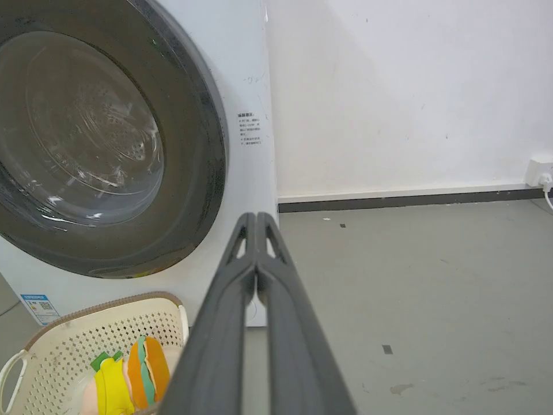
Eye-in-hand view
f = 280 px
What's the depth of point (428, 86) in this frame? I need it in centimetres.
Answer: Around 86.1 cm
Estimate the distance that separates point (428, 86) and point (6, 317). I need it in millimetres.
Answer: Around 1396 mm
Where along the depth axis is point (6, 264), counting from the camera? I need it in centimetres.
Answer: Around 53.8 cm
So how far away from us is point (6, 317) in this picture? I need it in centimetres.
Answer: Around 71.4 cm
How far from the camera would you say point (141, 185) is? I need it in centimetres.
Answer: Around 47.6 cm
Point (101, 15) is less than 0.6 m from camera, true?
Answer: Yes
